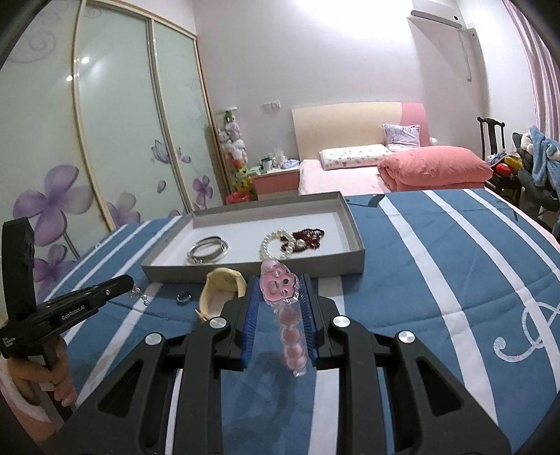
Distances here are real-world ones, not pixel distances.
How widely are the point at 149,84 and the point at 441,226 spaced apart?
1891 millimetres

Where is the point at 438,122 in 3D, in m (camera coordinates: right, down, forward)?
(1.834, -1.209, 1.776)

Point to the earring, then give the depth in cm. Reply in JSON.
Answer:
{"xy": [140, 295], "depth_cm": 27.6}

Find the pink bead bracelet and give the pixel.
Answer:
(280, 290)

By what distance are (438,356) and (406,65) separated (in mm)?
2674

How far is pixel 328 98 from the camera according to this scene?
6.274 ft

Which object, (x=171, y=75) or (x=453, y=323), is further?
(x=171, y=75)

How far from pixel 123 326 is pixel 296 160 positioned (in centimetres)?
212.4

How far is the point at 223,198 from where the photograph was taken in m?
2.371

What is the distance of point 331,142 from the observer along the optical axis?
2064 millimetres

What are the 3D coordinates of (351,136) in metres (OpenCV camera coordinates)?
(0.741, -0.931, 2.000)

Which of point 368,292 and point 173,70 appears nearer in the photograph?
point 368,292

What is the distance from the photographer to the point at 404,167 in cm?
100.2

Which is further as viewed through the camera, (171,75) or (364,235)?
(171,75)

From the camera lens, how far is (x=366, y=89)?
179.4cm

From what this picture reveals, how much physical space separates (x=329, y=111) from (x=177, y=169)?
1555 millimetres

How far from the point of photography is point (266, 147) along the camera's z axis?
2252mm

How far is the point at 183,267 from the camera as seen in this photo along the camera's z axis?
272 millimetres

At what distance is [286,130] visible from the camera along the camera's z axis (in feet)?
7.022
